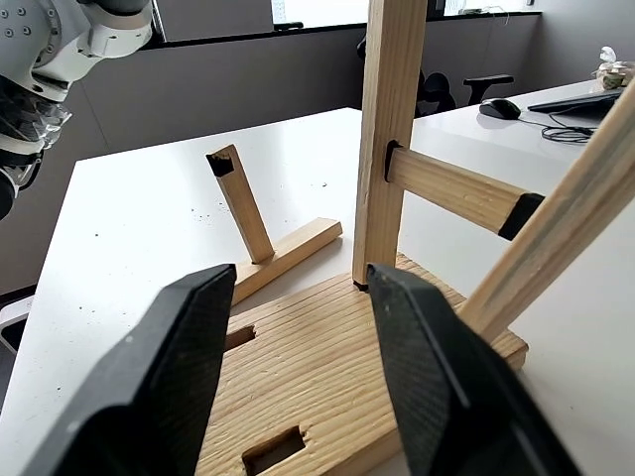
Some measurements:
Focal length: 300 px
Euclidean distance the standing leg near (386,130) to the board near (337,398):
181 mm
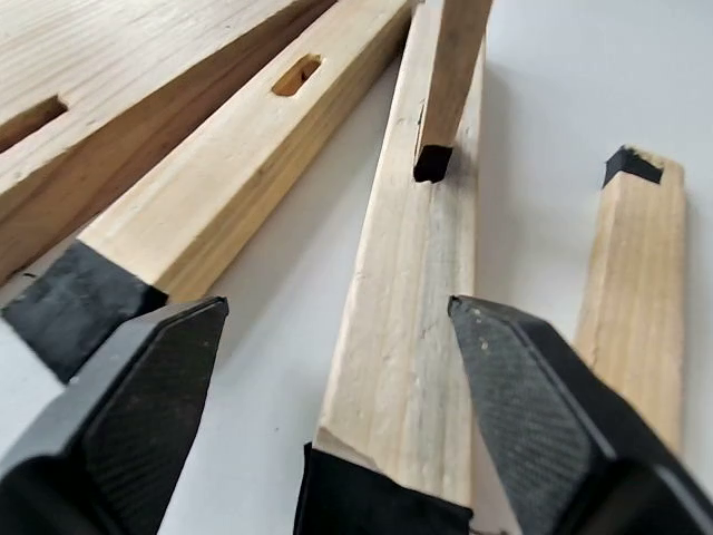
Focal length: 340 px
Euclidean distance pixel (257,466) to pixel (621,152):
173 mm
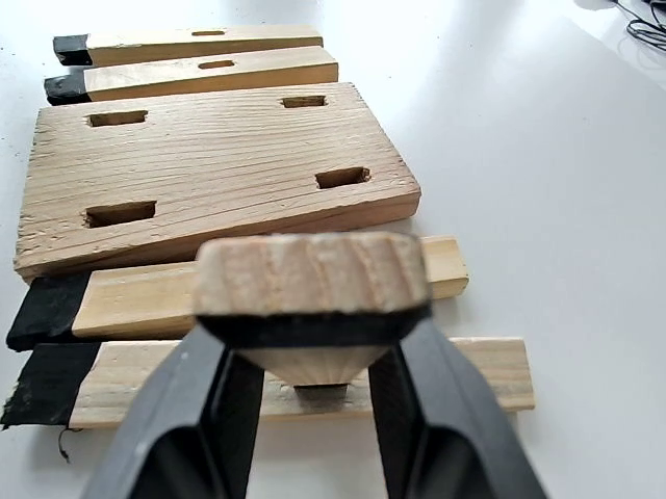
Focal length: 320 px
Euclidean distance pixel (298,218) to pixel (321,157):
45 mm
